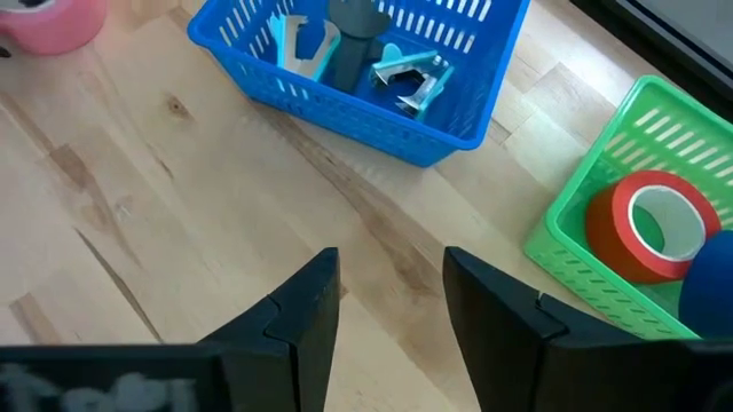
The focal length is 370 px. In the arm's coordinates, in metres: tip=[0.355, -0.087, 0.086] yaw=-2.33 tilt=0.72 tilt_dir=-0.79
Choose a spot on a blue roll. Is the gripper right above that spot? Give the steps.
Blue roll: pixel (710, 291)
Going straight down, the gripper lands at: (379, 302)
Offset right in the picture ≈ 0.153 m
Offset up in the picture ≈ 0.002 m
Picture right, in the arm's axes = (cos(yaw), sin(yaw)) = (cos(-2.33), sin(-2.33)) = (-0.688, -0.725)
Picture up, in the arm's axes = (-sin(yaw), cos(yaw)) = (0.725, -0.688)
Move = offset right · picture right + offset up · picture up = 0.153 · (-0.688, -0.725) + 0.002 · (0.725, -0.688) = (-0.104, -0.112) m
New position = tip + move = (0.355, -0.087) + (-0.104, -0.112) = (0.251, -0.199) m
Length of the move = √((-0.104)² + (-0.112)²) = 0.153 m
Lined up (within 0.02 m)? 0.153 ≥ 0.02, so no
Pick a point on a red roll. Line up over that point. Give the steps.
Red roll: pixel (619, 242)
Going straight down, the gripper lands at: (379, 302)
Offset right in the picture ≈ 0.125 m
Offset up in the picture ≈ 0.029 m
Picture right, in the arm's axes = (cos(yaw), sin(yaw)) = (cos(-2.33), sin(-2.33)) = (-0.688, -0.725)
Picture up, in the arm's axes = (-sin(yaw), cos(yaw)) = (0.725, -0.688)
Move = offset right · picture right + offset up · picture up = 0.125 · (-0.688, -0.725) + 0.029 · (0.725, -0.688) = (-0.065, -0.111) m
New position = tip + move = (0.355, -0.087) + (-0.065, -0.111) = (0.290, -0.198) m
Length of the move = √((-0.065)² + (-0.111)²) = 0.129 m
Already lined up (within 0.02 m)? 0.129 ≥ 0.02, so no
